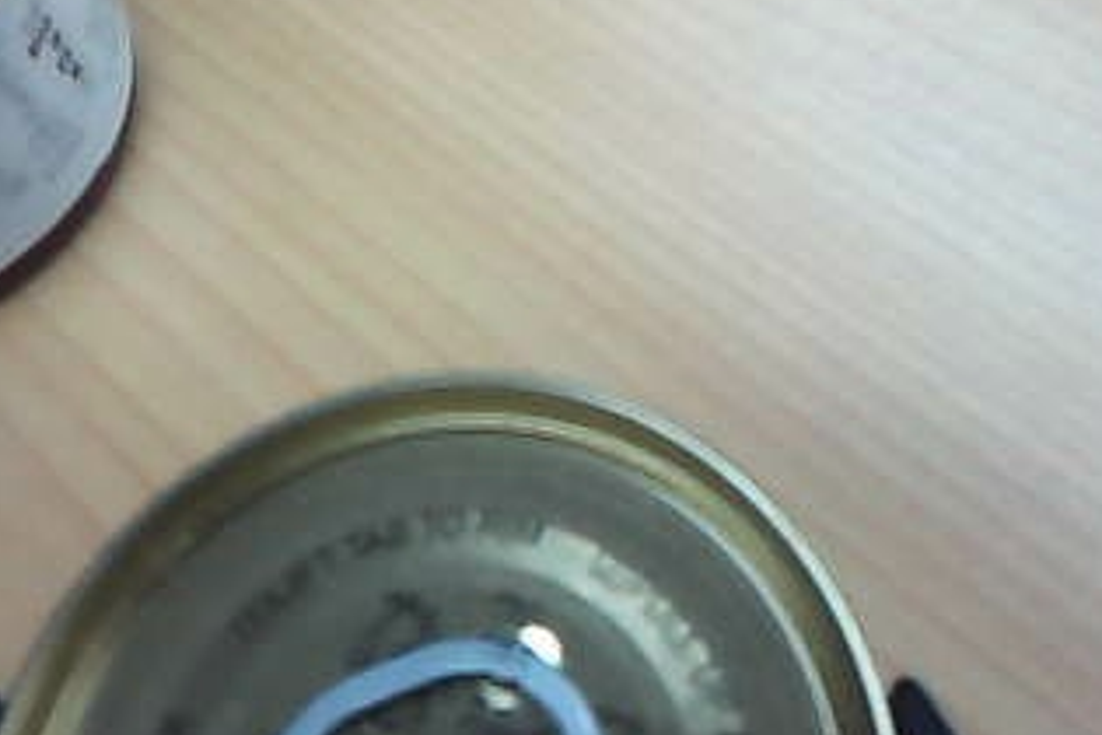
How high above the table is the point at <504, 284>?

It's 0 mm up.

